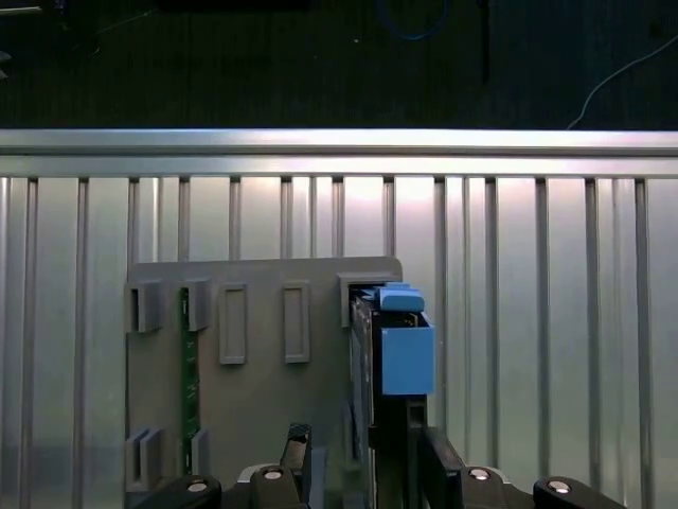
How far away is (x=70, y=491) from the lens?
0.315 meters

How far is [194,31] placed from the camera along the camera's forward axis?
1124 millimetres

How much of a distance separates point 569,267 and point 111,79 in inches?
48.24

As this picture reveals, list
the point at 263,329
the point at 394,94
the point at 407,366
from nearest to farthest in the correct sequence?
the point at 407,366, the point at 263,329, the point at 394,94

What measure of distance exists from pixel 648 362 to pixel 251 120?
102.4 centimetres

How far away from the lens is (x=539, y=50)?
1.135 m

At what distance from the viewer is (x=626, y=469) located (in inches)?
12.64

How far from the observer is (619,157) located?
328 mm

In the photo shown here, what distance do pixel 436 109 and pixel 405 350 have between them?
107.5 centimetres

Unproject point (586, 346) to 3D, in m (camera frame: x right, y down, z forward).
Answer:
(0.192, 0.067, 0.324)

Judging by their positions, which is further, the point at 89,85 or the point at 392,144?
the point at 89,85

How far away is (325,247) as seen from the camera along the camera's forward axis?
32.1cm

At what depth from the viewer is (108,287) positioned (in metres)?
0.318

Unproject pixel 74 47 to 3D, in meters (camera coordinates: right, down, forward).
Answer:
(-0.716, -0.575, 1.122)

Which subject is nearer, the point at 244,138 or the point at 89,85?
the point at 244,138

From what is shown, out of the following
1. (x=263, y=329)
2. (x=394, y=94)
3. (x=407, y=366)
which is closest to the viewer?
(x=407, y=366)

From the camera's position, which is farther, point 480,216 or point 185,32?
point 185,32

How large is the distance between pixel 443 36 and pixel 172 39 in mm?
735

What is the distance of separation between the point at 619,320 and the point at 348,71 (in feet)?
3.238

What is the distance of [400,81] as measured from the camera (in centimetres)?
112.0

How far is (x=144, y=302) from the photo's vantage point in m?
0.290

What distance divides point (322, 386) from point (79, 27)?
4.231 feet

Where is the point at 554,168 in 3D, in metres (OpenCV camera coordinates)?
(0.169, -0.072, 0.327)
